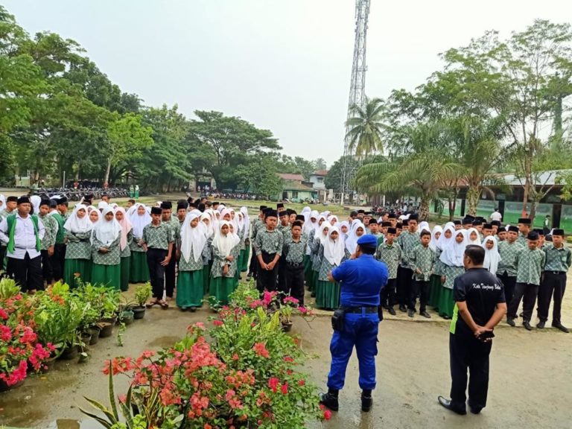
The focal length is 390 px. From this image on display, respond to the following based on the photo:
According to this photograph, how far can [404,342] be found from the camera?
525 cm

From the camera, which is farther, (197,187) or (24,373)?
(197,187)

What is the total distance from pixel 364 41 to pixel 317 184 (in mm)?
31559

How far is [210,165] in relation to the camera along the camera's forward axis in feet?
151

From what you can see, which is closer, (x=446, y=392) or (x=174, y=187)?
(x=446, y=392)

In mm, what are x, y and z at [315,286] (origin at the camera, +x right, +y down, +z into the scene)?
(546, 1333, 7262)

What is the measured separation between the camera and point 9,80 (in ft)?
36.8

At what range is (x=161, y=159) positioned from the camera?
37469 mm

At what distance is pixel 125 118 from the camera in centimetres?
3028

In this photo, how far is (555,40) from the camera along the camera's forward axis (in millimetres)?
16891

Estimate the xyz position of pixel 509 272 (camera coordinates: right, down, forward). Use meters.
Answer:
(3.62, 0.95, 6.36)

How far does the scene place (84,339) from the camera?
418cm

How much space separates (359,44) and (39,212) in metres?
39.4

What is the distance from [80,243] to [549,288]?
734cm

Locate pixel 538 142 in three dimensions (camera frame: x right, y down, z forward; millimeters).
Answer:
(11464, -3259, 17750)

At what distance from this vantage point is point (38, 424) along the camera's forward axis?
2.96m

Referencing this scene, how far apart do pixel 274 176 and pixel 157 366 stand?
4120cm

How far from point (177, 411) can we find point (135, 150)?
3510 cm

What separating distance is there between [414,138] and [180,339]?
585 inches

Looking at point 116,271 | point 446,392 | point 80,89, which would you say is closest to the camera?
point 446,392

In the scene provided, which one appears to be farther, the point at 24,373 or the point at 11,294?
the point at 11,294

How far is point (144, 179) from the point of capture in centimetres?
4062

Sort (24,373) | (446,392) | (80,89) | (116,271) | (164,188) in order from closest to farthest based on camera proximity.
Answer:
1. (24,373)
2. (446,392)
3. (116,271)
4. (80,89)
5. (164,188)
